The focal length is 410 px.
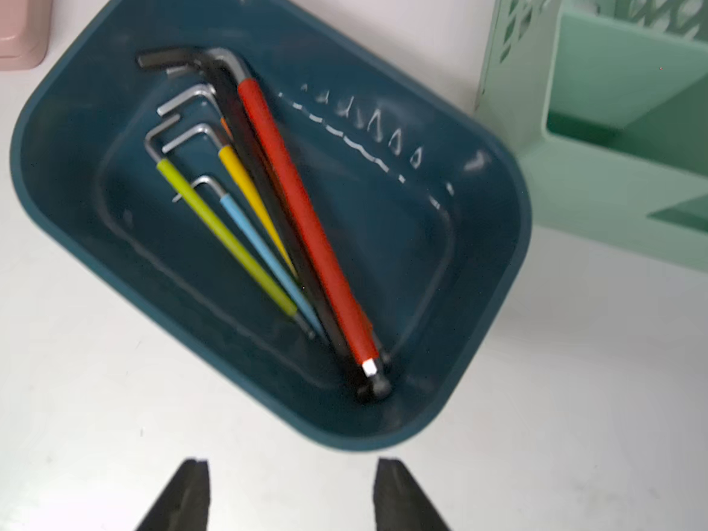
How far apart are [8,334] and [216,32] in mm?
222

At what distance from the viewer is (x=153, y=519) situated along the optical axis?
0.072 m

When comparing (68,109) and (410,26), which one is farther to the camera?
(410,26)

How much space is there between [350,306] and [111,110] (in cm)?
18.6

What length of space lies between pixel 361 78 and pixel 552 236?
0.513ft

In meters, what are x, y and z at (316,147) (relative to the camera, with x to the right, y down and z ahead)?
(-0.027, -0.073, 0.267)

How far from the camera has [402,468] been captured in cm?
9.3

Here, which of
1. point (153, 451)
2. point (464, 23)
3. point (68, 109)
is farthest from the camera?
point (464, 23)

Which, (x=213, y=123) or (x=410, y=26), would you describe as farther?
(x=410, y=26)

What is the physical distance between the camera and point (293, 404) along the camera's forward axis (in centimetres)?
19.2

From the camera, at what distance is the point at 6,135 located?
231 millimetres

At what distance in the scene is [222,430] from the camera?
0.232 metres

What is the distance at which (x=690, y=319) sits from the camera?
0.300 m

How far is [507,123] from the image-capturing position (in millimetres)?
234

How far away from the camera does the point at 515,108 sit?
0.229m

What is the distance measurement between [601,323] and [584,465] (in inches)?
3.13

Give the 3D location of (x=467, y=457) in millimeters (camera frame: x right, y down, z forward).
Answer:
(63, 104, 258)

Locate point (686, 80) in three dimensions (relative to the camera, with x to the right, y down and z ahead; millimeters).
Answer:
(163, -88, 236)

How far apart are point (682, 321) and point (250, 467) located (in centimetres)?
28.2

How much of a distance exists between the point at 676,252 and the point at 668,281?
0.081 ft

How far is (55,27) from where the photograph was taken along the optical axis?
0.249m

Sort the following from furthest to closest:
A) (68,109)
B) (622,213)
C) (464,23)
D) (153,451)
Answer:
(464,23)
(622,213)
(153,451)
(68,109)
